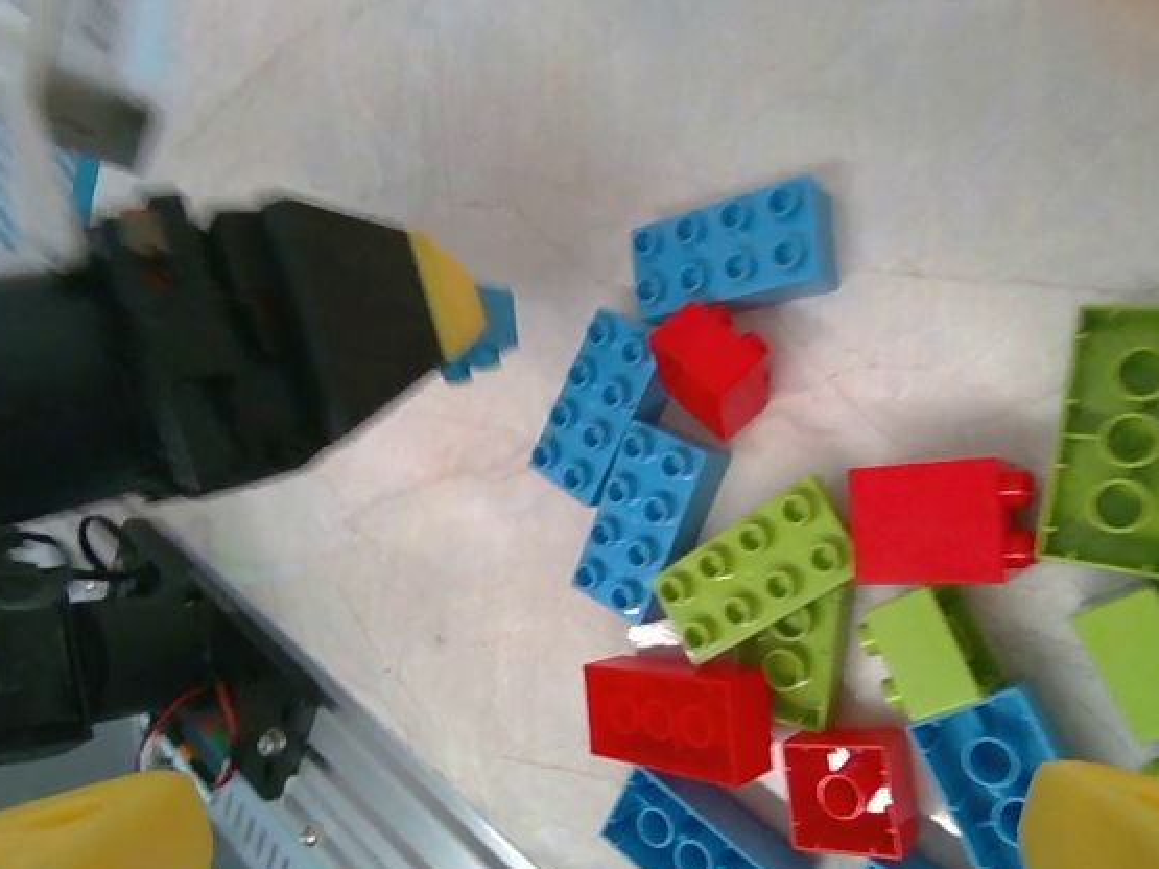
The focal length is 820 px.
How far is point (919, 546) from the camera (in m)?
0.213
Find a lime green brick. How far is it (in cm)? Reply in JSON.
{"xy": [786, 554], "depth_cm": 24.1}
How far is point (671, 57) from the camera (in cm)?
29.1
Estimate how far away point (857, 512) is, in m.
0.222
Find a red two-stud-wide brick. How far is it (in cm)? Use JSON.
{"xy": [679, 717], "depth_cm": 25.5}
